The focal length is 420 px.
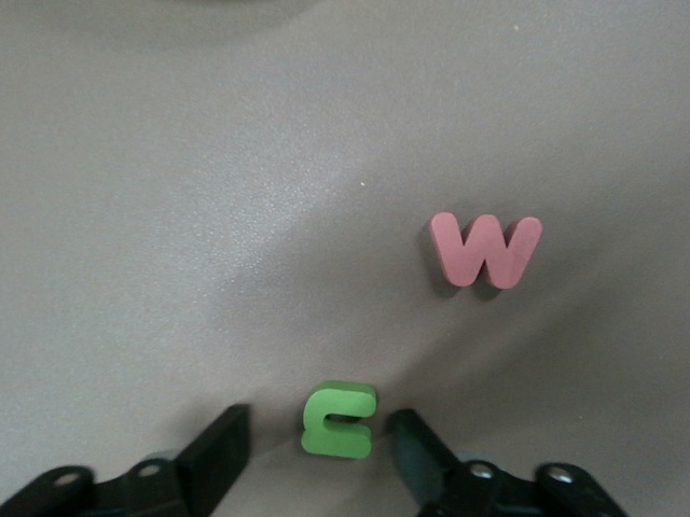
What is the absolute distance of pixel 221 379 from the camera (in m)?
0.148

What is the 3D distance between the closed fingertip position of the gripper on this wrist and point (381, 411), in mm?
30

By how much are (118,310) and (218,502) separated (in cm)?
7.4

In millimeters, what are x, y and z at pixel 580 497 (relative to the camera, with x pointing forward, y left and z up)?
(97, -54, -55)

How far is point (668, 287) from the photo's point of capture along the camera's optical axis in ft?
0.459

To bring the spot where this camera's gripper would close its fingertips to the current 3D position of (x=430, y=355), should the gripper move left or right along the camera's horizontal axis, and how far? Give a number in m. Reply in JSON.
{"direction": "right", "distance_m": 0.039}

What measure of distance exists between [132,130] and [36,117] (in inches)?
1.37

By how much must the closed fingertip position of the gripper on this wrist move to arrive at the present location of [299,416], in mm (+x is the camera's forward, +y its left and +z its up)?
(-17, 7, 8)

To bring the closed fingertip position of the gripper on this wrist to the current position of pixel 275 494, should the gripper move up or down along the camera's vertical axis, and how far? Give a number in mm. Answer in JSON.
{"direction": "down", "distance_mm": 21}

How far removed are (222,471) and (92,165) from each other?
0.114 metres

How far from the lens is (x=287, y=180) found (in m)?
0.143

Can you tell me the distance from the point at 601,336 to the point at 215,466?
13.4 centimetres

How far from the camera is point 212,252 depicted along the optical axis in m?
0.145

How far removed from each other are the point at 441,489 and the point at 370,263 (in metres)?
0.071

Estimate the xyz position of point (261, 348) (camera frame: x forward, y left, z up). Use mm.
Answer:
(146, 30, -30)

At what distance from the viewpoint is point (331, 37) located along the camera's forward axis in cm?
14.0

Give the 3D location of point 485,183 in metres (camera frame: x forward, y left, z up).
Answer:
(0.141, -0.046, 0.027)

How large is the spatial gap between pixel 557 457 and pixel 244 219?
0.137m

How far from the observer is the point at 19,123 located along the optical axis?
146 mm

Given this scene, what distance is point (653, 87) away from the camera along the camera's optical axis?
137mm

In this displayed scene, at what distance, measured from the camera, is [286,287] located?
145 millimetres

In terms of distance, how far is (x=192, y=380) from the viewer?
148 mm
